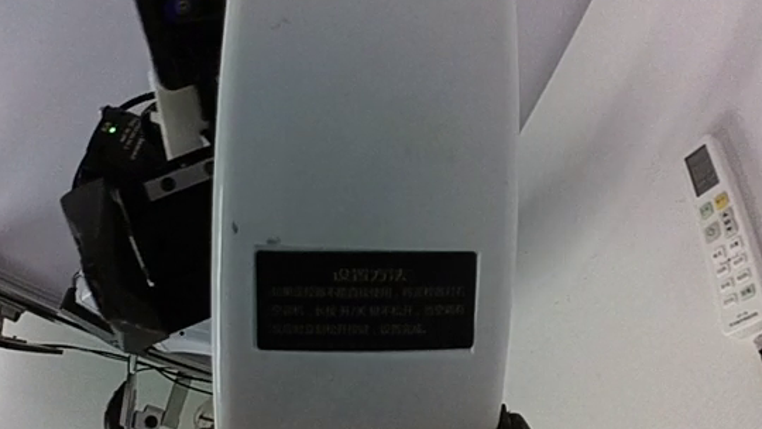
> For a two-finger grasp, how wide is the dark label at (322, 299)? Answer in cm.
1.6 cm
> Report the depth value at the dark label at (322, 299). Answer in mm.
76 mm
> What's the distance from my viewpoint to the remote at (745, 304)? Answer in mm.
222 mm
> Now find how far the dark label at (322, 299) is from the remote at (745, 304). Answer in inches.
11.3 in
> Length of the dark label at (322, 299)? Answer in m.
0.036 m
